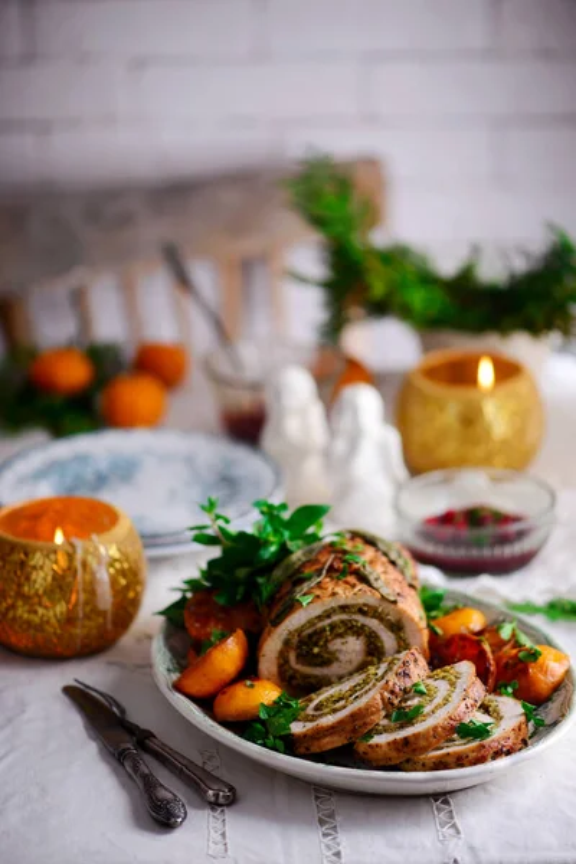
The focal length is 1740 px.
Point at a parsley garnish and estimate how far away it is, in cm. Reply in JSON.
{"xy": [248, 553], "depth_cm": 120.6}
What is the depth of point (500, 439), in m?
1.489
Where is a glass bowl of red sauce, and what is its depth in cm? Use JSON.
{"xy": [475, 519], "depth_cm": 136.7}
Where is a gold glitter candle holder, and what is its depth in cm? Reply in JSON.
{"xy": [468, 412], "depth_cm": 148.1}
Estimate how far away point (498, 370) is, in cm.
155.8
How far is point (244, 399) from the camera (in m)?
1.602
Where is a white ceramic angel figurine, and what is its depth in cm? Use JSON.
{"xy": [365, 462], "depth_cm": 144.7}
